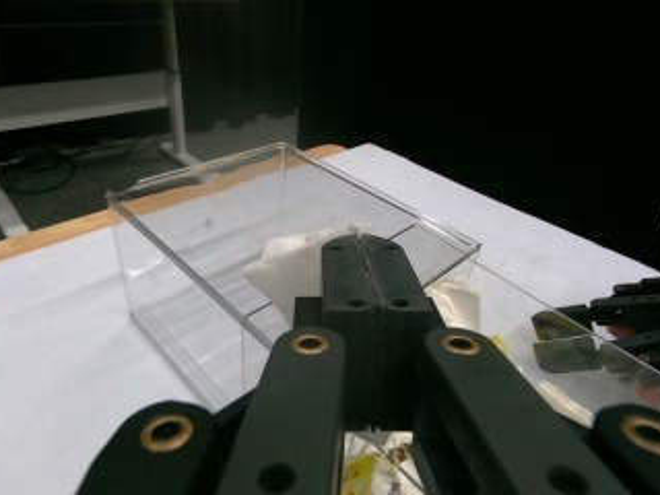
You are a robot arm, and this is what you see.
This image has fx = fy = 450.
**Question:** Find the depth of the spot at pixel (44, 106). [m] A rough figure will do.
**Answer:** 1.56 meters

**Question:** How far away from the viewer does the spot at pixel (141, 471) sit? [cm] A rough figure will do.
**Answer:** 5 centimeters

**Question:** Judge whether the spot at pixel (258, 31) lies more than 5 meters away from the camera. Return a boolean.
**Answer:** False

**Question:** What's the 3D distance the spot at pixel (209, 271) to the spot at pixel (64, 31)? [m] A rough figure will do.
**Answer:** 1.75 meters

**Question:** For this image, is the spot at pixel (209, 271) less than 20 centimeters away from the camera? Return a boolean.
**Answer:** False

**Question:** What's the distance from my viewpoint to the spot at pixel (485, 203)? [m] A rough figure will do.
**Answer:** 0.57 meters

